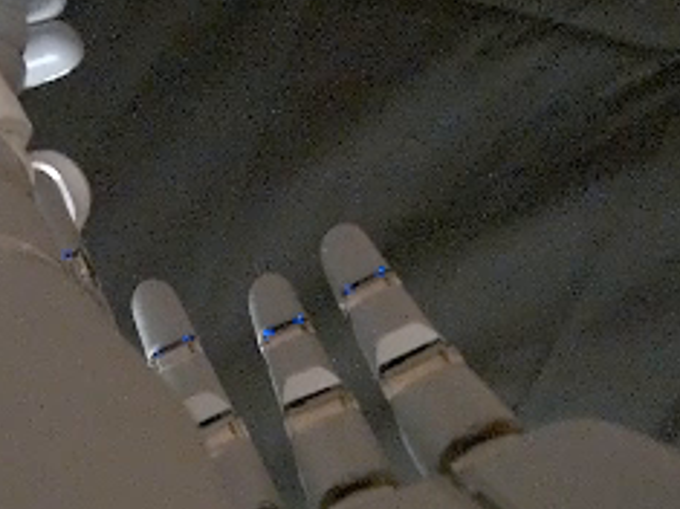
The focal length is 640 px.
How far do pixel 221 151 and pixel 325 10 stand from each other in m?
0.140

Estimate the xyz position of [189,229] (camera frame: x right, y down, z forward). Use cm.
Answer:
(-15.2, -2.3, 63.9)

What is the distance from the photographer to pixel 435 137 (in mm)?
554

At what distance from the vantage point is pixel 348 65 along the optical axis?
0.581 meters

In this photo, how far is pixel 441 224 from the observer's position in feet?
1.810

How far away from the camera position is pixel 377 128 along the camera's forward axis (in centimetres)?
57.1

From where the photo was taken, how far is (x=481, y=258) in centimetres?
54.2

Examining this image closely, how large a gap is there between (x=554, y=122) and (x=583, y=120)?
0.69 inches

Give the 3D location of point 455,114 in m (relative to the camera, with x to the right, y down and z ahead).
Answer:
(0.079, -0.093, 0.549)

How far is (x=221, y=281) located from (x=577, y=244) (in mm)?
299

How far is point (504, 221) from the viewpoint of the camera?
0.536 m

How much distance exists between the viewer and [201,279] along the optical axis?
2.080 feet

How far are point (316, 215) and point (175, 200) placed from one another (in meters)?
0.156

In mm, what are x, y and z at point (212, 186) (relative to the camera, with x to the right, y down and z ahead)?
(-126, -60, 630)

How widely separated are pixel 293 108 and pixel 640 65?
0.821 ft

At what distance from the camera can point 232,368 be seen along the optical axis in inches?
24.43

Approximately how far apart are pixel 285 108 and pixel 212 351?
218 millimetres

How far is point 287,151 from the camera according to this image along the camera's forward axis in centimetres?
60.0
